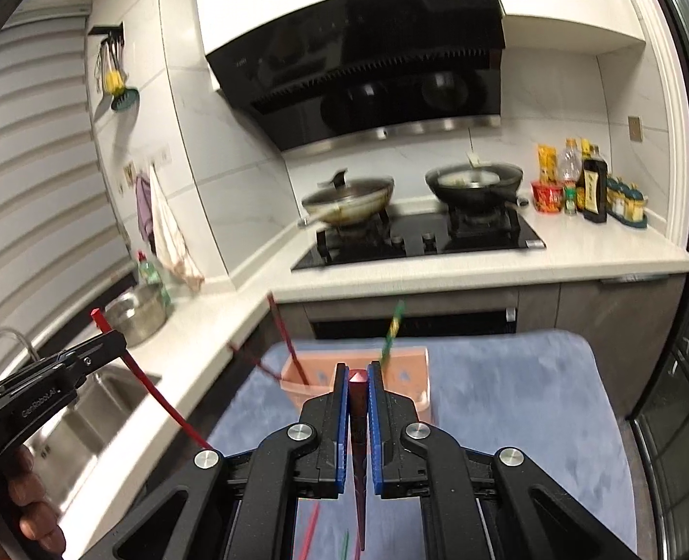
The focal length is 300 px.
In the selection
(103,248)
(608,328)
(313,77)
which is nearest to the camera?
(608,328)

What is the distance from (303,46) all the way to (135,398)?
3.601 ft

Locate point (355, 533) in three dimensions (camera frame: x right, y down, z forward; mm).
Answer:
(9, 318, 281)

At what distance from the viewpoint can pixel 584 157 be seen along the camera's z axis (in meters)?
0.744

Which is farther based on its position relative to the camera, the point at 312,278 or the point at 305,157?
the point at 305,157

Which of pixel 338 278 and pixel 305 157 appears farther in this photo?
pixel 305 157

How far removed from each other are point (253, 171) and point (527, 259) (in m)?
0.957

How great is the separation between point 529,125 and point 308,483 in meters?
1.307

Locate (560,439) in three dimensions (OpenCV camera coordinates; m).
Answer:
(0.306, 0.223, 0.302)

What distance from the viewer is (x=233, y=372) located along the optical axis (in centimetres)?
67.5

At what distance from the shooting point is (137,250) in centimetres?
96.6

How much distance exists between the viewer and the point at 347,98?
943 mm

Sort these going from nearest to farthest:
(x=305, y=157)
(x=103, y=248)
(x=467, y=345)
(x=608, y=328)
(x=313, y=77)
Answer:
(x=467, y=345)
(x=608, y=328)
(x=313, y=77)
(x=103, y=248)
(x=305, y=157)

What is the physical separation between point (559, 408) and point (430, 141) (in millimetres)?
1046

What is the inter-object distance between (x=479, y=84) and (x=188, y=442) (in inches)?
51.39

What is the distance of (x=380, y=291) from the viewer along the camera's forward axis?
763 millimetres

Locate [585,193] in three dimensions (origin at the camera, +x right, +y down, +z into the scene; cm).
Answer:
(84.4, -32.5, 78.6)

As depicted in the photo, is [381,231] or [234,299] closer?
[234,299]

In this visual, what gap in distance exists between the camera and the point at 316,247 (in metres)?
1.069

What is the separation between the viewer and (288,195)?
1.293 meters

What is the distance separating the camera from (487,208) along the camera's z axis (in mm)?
837

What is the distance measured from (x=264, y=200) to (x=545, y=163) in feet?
3.646

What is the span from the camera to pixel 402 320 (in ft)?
2.656
